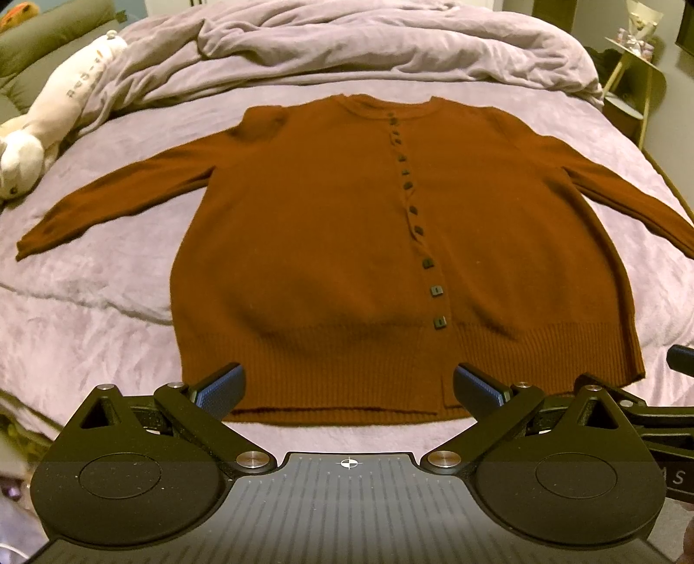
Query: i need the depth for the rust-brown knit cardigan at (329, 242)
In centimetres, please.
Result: 30.3 cm
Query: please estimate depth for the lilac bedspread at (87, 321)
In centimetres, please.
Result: 27.6 cm
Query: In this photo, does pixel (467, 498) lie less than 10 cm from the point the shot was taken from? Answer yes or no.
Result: yes
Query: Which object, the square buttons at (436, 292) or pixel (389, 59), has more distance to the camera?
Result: pixel (389, 59)
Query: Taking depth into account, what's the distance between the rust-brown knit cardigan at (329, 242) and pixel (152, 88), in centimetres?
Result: 69.9 cm
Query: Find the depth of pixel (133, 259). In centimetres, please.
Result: 31.2 cm
